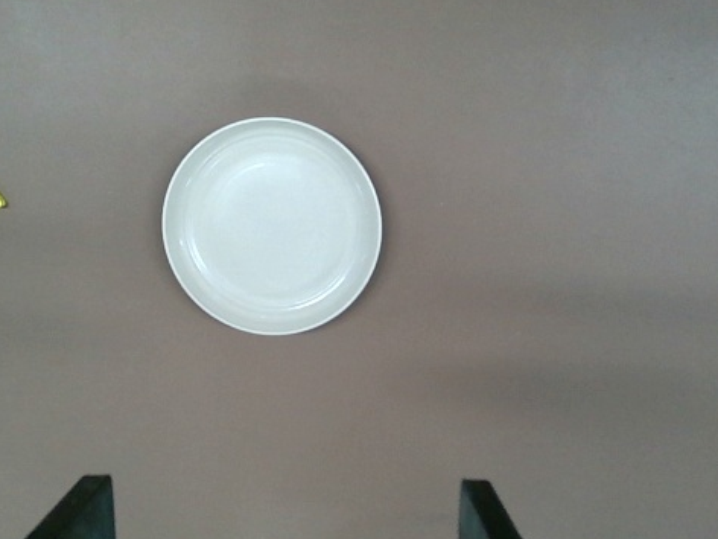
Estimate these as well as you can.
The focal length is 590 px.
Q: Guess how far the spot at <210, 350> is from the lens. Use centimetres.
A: 57.7 centimetres
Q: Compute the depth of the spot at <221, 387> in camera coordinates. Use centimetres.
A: 58.4 centimetres
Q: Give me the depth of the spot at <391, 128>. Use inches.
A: 21.2 inches
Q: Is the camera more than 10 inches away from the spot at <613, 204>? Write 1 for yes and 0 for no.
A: 1
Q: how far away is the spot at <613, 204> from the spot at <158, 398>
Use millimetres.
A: 479 millimetres
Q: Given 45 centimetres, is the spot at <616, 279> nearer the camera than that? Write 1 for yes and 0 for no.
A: 0
